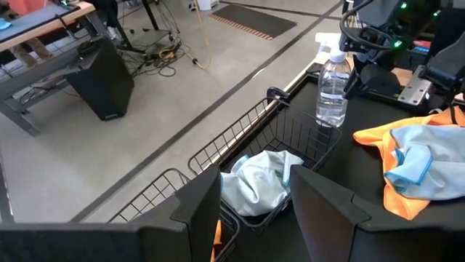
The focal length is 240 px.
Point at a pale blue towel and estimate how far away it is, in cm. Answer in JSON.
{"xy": [426, 177], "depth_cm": 46.8}
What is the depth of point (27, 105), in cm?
244.0
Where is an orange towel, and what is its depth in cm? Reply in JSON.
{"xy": [405, 207], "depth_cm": 46.1}
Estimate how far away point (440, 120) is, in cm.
56.4
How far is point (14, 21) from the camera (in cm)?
228.3
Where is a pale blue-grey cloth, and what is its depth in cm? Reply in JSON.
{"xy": [256, 183], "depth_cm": 51.9}
